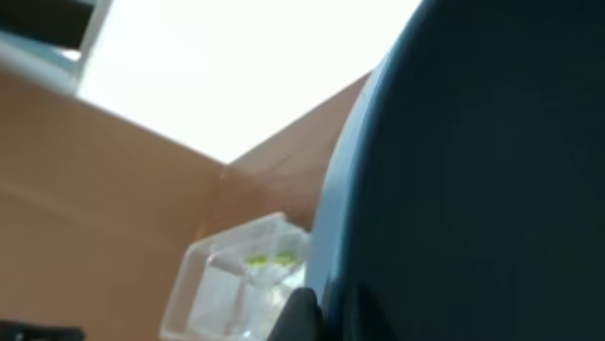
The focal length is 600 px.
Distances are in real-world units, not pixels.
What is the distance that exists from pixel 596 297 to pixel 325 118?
779mm

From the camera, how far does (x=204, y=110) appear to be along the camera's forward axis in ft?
3.674

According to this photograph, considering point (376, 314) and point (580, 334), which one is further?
point (580, 334)

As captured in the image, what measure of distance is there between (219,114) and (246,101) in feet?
0.335

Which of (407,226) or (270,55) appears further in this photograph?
(270,55)

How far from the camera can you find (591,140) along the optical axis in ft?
0.486

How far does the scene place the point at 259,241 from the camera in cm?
73.8

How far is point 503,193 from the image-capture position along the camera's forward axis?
13.7cm

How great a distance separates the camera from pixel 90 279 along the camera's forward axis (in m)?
1.182

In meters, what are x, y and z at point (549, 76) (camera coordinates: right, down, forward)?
(0.060, -0.023, 0.141)

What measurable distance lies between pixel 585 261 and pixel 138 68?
0.987 m

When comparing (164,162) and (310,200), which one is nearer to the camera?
(310,200)

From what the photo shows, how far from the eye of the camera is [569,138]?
0.145 meters

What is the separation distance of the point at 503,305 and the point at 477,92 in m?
0.048

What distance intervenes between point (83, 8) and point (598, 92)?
1.056m

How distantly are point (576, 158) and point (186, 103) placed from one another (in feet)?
3.352

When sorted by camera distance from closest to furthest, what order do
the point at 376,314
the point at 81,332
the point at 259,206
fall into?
the point at 376,314 < the point at 81,332 < the point at 259,206

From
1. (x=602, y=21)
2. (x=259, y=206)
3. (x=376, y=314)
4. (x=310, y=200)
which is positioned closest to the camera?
(x=376, y=314)

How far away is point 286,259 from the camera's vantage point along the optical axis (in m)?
0.673

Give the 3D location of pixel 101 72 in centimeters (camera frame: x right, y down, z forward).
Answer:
(-37.4, -18.4, 110.8)

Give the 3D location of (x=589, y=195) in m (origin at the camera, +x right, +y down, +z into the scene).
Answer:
(0.072, 0.006, 0.148)

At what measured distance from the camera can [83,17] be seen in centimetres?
107.2

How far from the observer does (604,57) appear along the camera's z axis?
0.481ft
